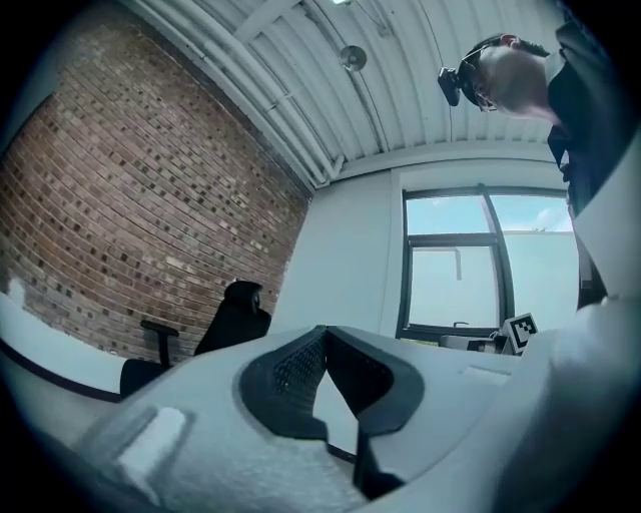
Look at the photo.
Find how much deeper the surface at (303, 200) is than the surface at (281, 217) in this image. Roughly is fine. 0.3 meters
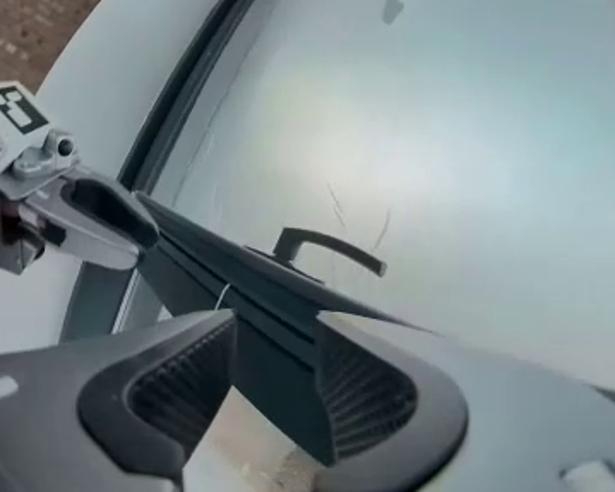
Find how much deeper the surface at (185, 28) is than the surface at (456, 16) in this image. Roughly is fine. 0.2 meters
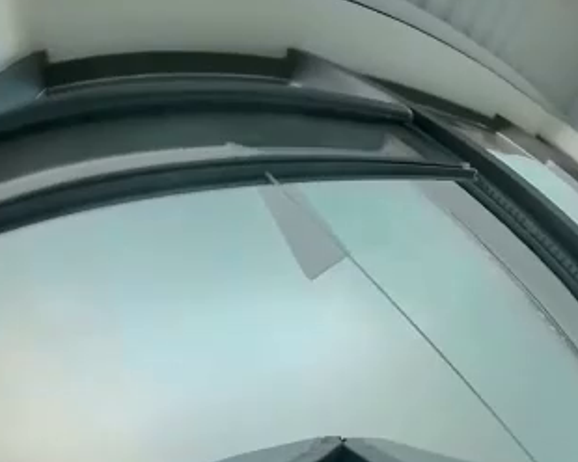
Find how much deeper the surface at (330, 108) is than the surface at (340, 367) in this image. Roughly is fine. 0.3 meters
